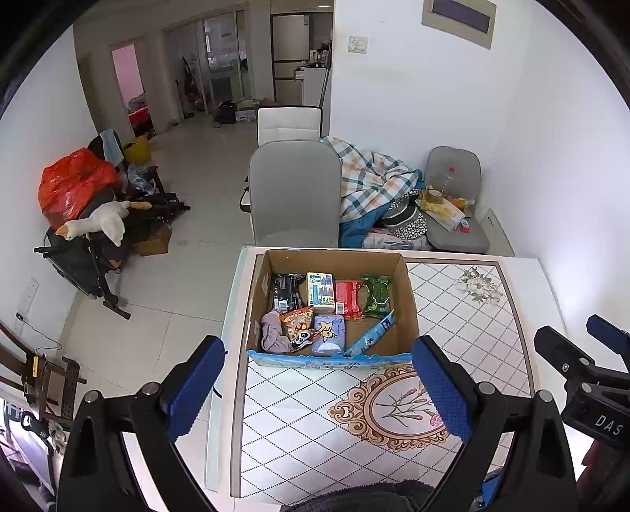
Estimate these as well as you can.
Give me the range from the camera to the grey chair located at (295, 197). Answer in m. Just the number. 0.959
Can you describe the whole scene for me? A table with a patterned cover stands in a white-walled room, with an open box of packaged items on it. Grey chairs are on the far side, one of them piled with things, and a red bag and a plush toy rest on a dark seat to the left. A tiled floor leads back to several doorways, and black and blue gripper parts show at the bottom and right.
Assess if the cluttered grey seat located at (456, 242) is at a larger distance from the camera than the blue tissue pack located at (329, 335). Yes.
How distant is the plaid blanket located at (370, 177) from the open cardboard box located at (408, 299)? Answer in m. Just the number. 0.817
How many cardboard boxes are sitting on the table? Just one.
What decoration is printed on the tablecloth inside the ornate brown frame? It shows a sprig with pink flowers and leaves.
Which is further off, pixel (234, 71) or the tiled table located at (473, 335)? pixel (234, 71)
